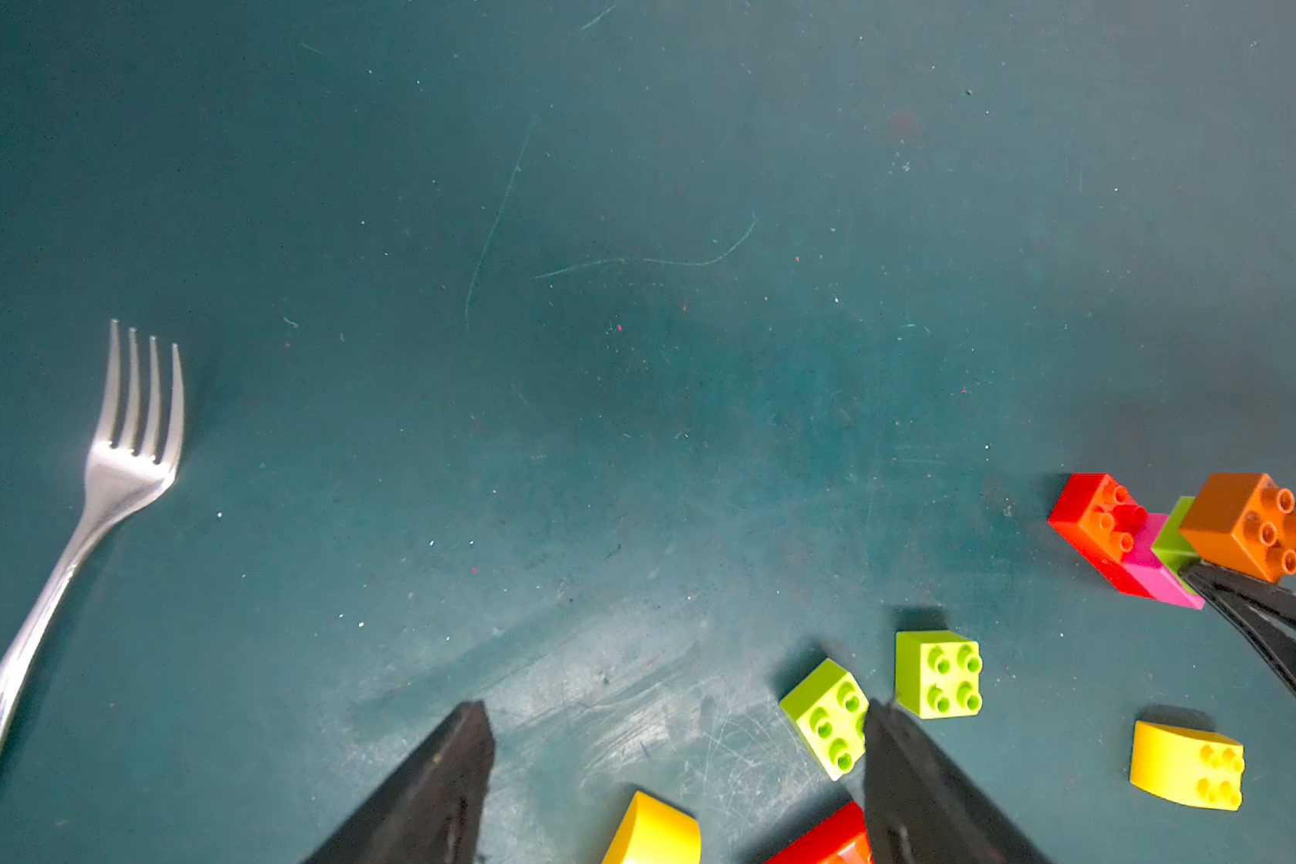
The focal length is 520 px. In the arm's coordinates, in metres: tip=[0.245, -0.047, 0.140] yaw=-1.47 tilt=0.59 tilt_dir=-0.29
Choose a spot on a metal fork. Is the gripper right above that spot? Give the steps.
Metal fork: pixel (123, 471)
Spot straight below the gripper: (607, 596)
Offset right in the picture ≈ -0.171 m
Offset up in the picture ≈ 0.049 m
Picture right, in the arm's axes = (cos(yaw), sin(yaw)) = (cos(-1.47), sin(-1.47)) = (0.101, -0.995)
Picture up, in the arm's axes = (-sin(yaw), cos(yaw)) = (0.995, 0.101)
Move = offset right * picture right + offset up * picture up = -0.171 * (0.101, -0.995) + 0.049 * (0.995, 0.101) = (0.031, 0.175) m
New position = tip + move = (0.245, -0.047) + (0.031, 0.175) = (0.276, 0.128) m
Distance to move = sqrt(0.031^2 + 0.175^2) = 0.178 m
Lined up (within 0.02 m)? 0.178 >= 0.02, so no
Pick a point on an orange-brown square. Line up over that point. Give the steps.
Orange-brown square: pixel (1250, 524)
Spot straight below the gripper: (607, 596)
Offset right in the picture ≈ 0.250 m
Offset up in the picture ≈ 0.030 m
Picture right, in the arm's axes = (cos(yaw), sin(yaw)) = (cos(-1.47), sin(-1.47)) = (0.101, -0.995)
Picture up, in the arm's axes = (-sin(yaw), cos(yaw)) = (0.995, 0.101)
Move = offset right * picture right + offset up * picture up = 0.250 * (0.101, -0.995) + 0.030 * (0.995, 0.101) = (0.055, -0.246) m
New position = tip + move = (0.245, -0.047) + (0.055, -0.246) = (0.300, -0.293) m
Distance to move = sqrt(0.055^2 + (-0.246)^2) = 0.252 m
Lined up before the move (within 0.02 m)? 0.252 >= 0.02, so no
